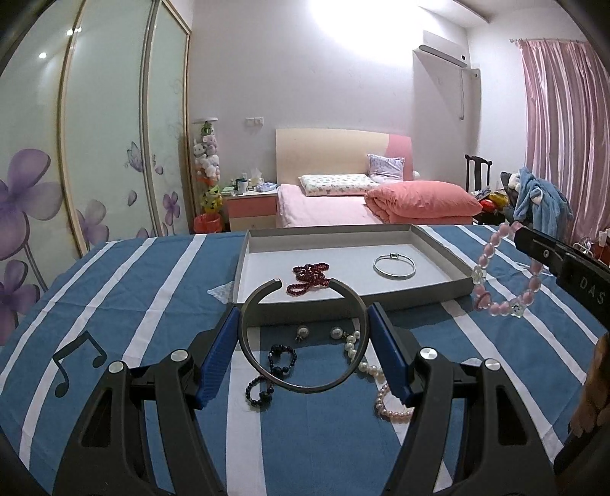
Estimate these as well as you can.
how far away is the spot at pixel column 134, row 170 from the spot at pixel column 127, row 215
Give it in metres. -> 0.288 meters
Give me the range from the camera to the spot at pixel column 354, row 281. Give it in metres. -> 0.320 meters
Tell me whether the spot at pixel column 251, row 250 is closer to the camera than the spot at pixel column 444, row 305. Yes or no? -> no
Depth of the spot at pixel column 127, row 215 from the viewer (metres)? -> 1.042 meters
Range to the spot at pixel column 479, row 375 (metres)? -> 0.057 meters
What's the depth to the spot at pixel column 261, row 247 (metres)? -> 0.403 meters
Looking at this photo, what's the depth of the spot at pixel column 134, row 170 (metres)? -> 1.093 meters
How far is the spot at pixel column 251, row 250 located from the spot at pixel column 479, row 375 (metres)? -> 0.374 meters
